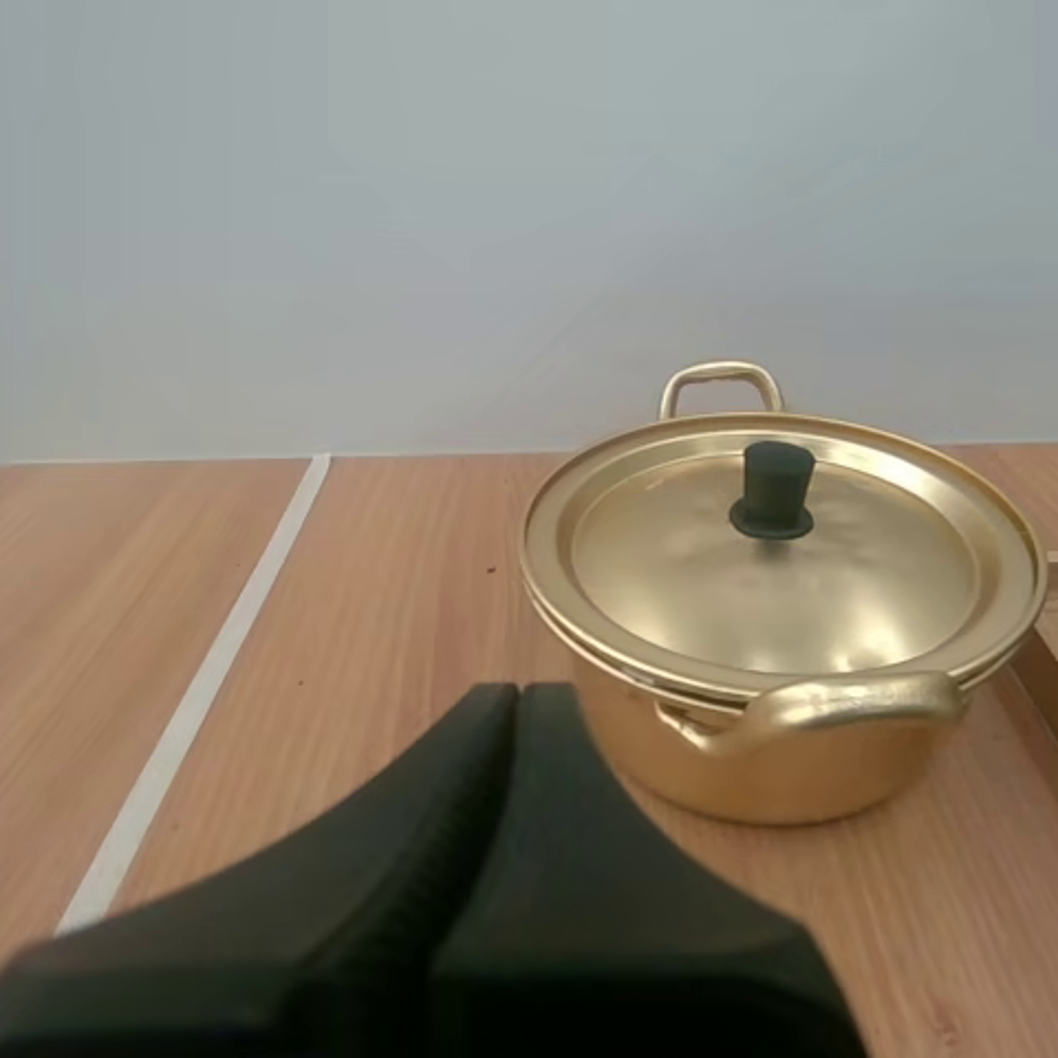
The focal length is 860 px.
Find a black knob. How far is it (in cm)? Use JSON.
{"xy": [770, 488], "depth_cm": 27.0}
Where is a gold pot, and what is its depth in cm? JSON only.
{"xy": [787, 640], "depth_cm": 24.5}
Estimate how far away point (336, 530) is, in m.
0.43
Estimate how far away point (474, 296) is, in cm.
44.6
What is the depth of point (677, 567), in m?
0.27
